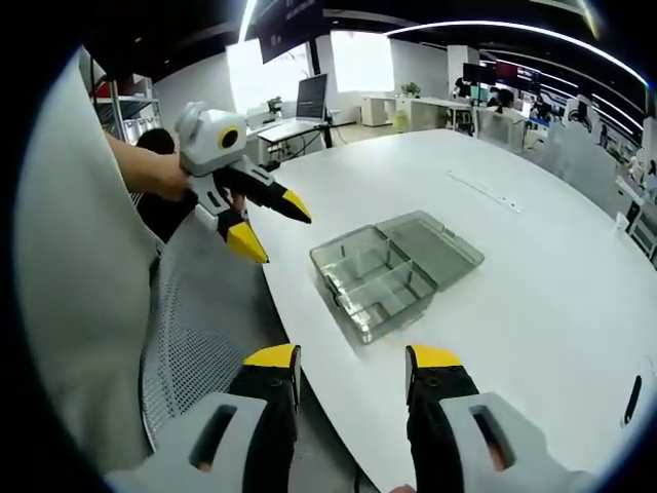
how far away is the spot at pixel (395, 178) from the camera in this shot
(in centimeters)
Maybe 59 cm.

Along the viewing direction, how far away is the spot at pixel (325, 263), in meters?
Maybe 0.36 m.

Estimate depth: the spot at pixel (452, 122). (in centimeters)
344 cm, roughly.

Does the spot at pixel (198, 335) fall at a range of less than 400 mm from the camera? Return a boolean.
true

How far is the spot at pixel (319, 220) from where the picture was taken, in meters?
The spot at pixel (319, 220) sits about 0.47 m away.

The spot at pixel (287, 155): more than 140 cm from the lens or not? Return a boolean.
true

